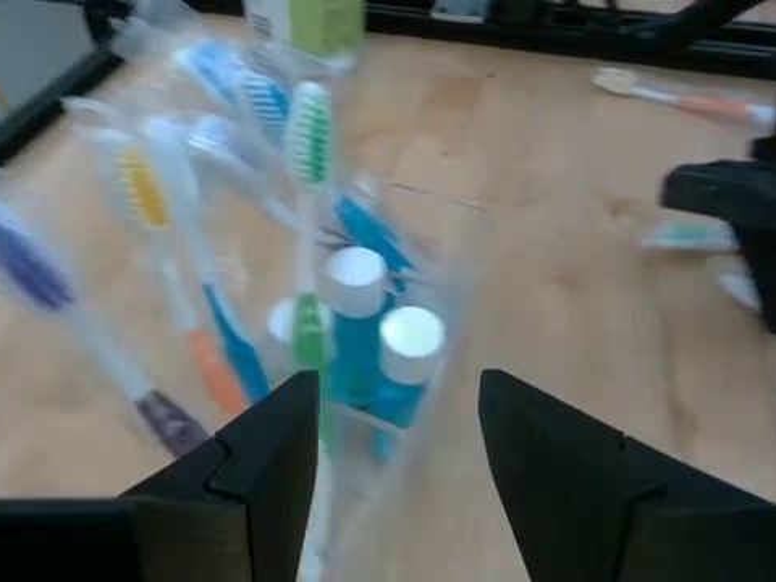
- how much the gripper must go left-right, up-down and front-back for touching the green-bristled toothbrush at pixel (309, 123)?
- 2.2 cm to the left, 5.0 cm up and 6.4 cm forward
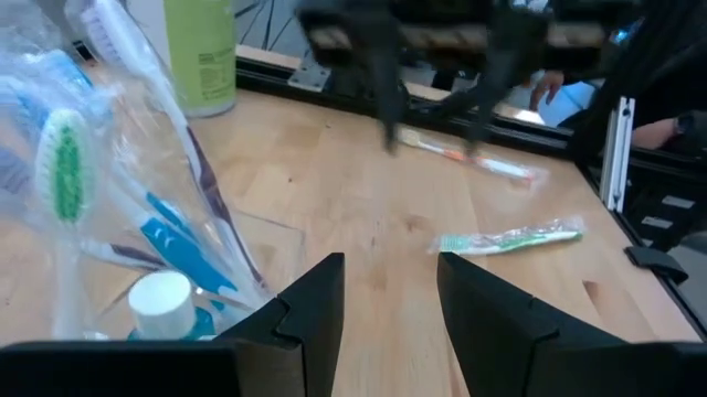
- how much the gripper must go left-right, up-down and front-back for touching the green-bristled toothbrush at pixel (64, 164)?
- 8.6 cm to the left, 3.3 cm up and 0.7 cm back
